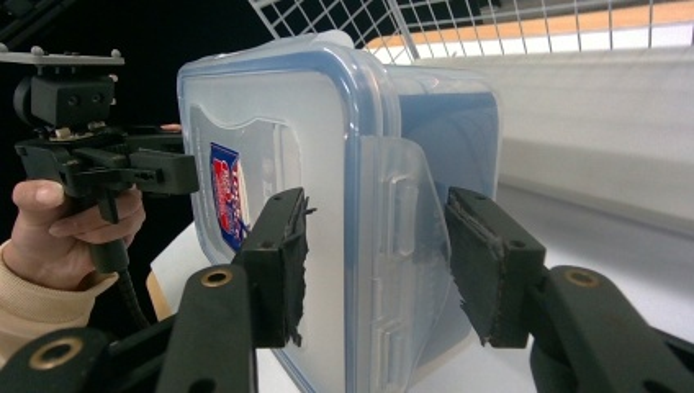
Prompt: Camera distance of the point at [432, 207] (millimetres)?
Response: About 97 millimetres

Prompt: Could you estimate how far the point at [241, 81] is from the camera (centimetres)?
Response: About 17.3 centimetres

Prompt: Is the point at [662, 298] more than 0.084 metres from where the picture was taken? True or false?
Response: True

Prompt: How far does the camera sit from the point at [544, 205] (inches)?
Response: About 10.4 inches

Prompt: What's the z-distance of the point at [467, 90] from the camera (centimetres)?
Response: About 10.7 centimetres

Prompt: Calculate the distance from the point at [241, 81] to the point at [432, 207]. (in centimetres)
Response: About 12.2 centimetres

